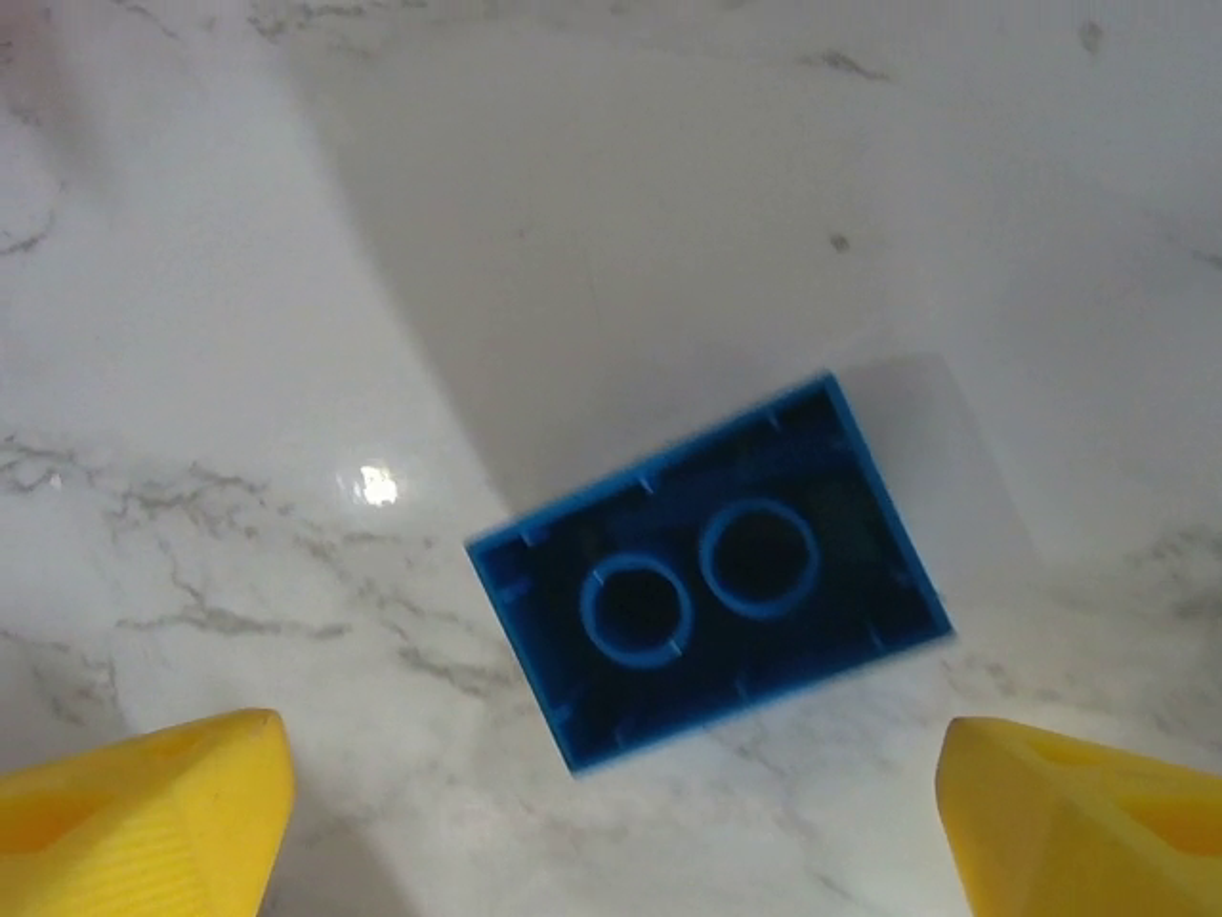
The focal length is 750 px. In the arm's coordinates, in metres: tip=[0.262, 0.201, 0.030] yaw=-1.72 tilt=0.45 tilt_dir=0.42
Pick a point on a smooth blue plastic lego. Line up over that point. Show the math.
Smooth blue plastic lego: at (711, 568)
Where the gripper would land: (615, 754)
Error right in the image: about 0.012 m
Error up in the image: about 0.025 m
Image right, in the arm's axes = (cos(yaw), sin(yaw)) = (cos(-1.72), sin(-1.72)) = (-0.149, -0.989)
Image up, in the arm's axes = (-sin(yaw), cos(yaw)) = (0.989, -0.149)
Move = error right * image right + error up * image up = 0.012 * (-0.149, -0.989) + 0.025 * (0.989, -0.149) = (0.023, -0.016) m
Goal = tip + move = (0.262, 0.201) + (0.023, -0.016) = (0.285, 0.185) m
Distance to move = sqrt(0.023^2 + (-0.016)^2) = 0.028 m
Lined up to begin with (within 0.02 m)? 0.028 >= 0.02, so no
